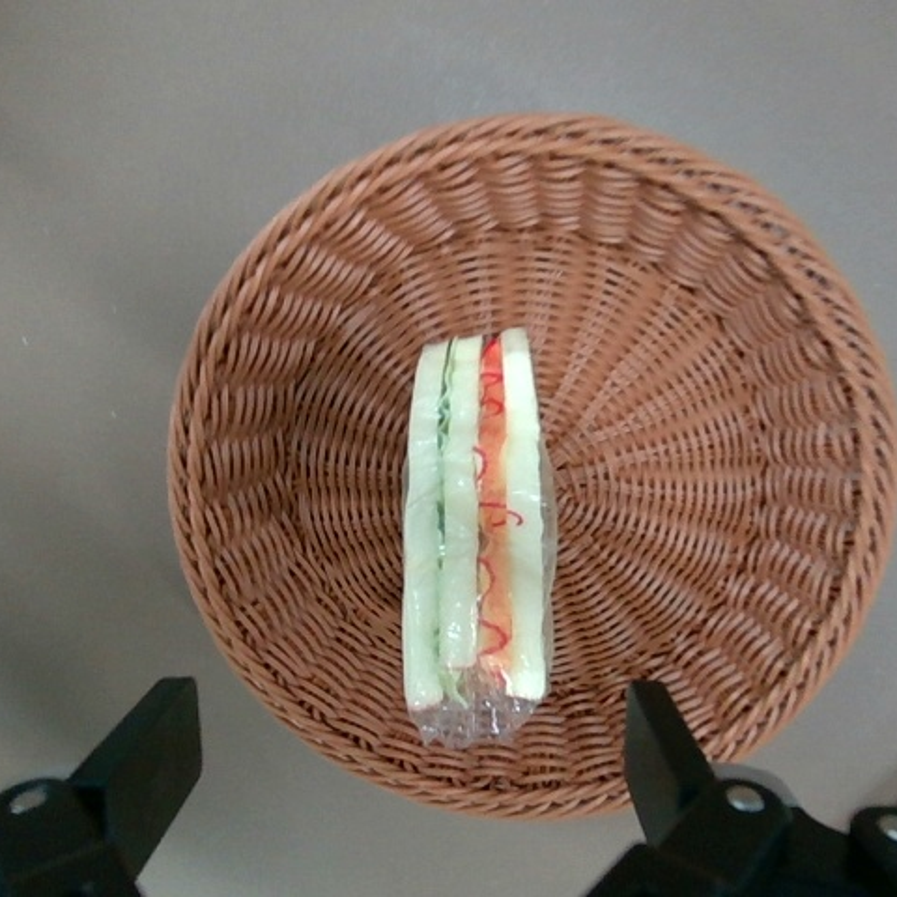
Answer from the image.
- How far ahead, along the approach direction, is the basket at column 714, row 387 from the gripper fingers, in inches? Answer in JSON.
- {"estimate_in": 6.7}
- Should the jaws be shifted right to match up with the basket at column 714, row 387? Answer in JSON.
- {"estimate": true}
